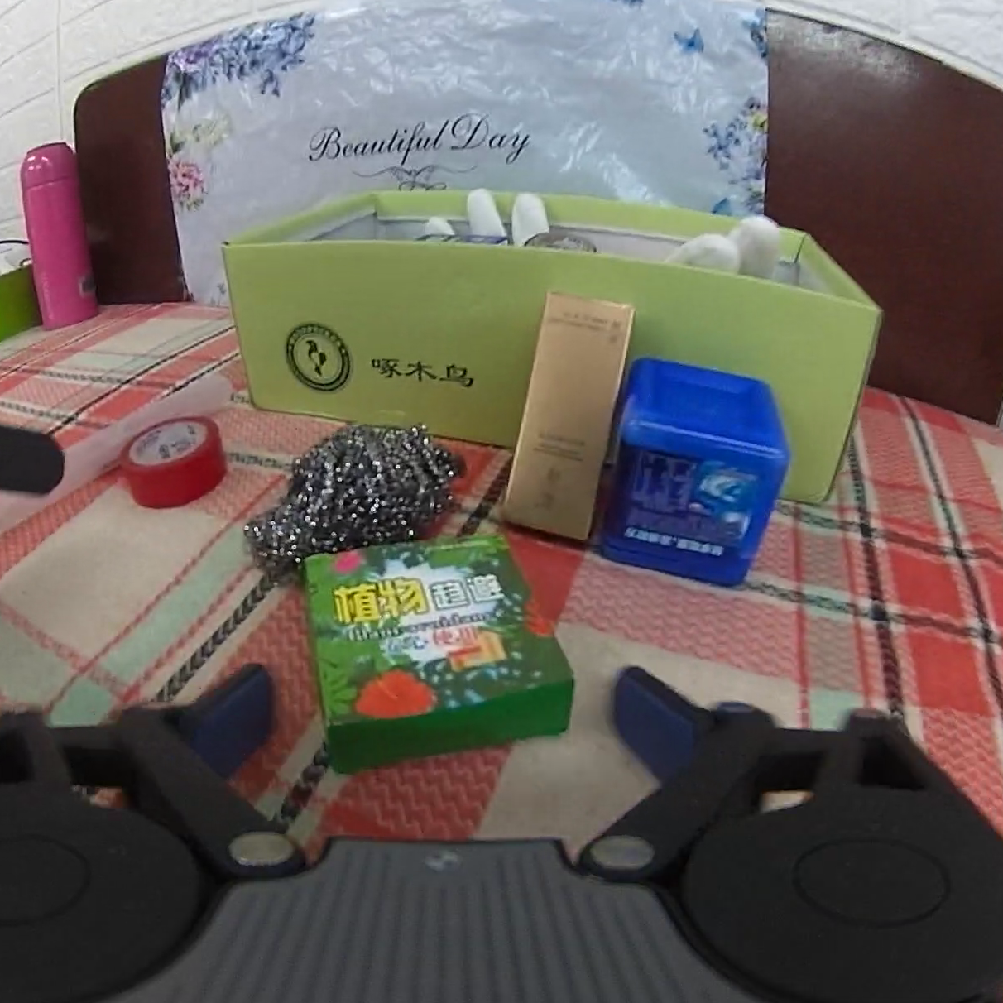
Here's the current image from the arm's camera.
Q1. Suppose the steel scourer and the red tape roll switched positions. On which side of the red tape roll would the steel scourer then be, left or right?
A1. left

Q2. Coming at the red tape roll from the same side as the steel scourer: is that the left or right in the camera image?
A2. right

